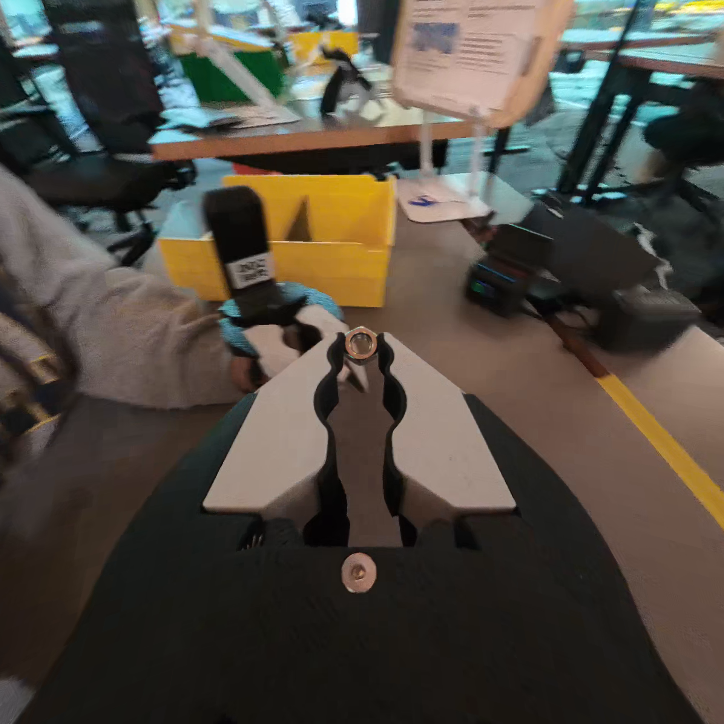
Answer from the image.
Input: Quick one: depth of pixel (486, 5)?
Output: 44.5 cm
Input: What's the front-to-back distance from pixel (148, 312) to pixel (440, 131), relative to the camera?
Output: 35.8 cm
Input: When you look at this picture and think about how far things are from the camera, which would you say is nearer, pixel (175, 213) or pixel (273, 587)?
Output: Pixel (273, 587)
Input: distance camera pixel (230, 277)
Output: 26.5 cm
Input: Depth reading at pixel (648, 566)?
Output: 22.9 cm
